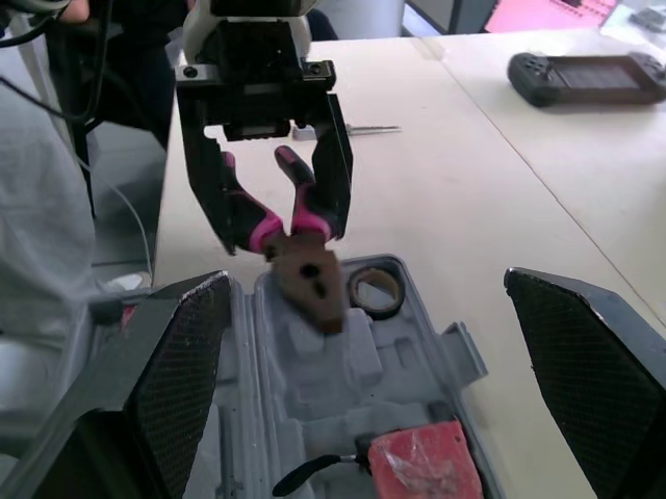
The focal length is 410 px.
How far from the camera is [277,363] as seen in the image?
27.4cm

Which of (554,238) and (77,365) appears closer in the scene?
(77,365)

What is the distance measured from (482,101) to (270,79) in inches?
17.16

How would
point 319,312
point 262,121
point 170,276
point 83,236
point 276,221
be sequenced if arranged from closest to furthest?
1. point 319,312
2. point 276,221
3. point 262,121
4. point 170,276
5. point 83,236

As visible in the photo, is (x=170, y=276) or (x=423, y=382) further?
(x=170, y=276)

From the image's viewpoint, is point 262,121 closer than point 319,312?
No

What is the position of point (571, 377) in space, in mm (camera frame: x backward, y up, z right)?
(-76, -24, 45)

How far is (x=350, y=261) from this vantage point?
1.051ft

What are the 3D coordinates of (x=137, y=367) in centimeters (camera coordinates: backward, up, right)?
(-6.1, -1.8, -3.0)

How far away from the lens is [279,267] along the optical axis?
0.16 metres

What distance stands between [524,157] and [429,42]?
0.33 meters

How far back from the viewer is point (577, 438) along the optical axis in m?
0.07

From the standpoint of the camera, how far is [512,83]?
56.4 cm

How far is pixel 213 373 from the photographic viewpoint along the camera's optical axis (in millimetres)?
90

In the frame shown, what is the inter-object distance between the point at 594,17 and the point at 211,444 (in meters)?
1.01

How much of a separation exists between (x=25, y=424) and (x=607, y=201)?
56.5cm

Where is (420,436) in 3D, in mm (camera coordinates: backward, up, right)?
(-234, -108, 50)

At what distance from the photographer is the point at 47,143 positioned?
68.9cm

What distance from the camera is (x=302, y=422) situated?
249 mm

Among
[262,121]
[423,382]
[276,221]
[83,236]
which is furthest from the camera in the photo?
[83,236]

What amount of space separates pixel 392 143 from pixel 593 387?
1.385ft

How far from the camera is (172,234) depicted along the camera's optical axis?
0.37m

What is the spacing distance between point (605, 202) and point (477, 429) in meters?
0.30
